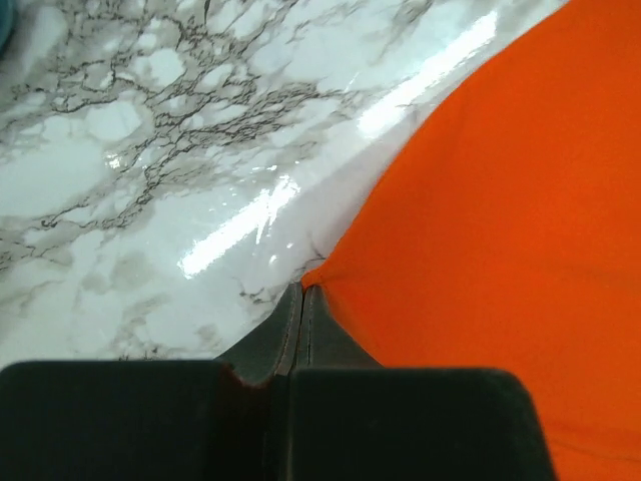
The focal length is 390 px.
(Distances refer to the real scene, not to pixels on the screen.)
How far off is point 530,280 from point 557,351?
0.045 meters

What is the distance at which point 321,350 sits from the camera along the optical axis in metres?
0.086

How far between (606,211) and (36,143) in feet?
1.136

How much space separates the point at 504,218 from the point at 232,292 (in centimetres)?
17.0

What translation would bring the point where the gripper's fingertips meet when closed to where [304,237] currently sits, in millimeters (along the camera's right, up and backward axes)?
(-5, 23, -95)

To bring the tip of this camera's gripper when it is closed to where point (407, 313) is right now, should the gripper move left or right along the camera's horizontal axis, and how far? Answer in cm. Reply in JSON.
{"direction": "right", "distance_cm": 5.5}

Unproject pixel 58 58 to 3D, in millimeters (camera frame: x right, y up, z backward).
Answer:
(-159, 112, -232)

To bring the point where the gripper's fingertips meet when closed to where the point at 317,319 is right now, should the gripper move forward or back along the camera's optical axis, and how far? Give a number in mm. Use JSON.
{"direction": "back", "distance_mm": 42}

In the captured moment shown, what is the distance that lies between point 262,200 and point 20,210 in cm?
14.8

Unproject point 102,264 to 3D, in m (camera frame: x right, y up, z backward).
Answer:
(-0.136, -0.012, -0.241)

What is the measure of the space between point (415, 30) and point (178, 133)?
15.8 cm

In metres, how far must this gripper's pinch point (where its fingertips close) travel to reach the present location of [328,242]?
0.098

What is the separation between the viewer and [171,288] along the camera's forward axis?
24.3cm

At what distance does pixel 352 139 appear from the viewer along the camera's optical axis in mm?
242

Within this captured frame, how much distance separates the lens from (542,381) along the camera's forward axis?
0.758 ft

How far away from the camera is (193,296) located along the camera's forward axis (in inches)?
9.60

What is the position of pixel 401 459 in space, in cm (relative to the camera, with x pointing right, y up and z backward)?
(0.6, -1.6, -2.9)

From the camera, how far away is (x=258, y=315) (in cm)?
24.6

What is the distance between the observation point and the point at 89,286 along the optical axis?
0.241m

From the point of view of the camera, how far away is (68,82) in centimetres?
23.3

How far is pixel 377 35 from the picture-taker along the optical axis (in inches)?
9.38

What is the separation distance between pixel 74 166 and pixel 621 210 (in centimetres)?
33.3
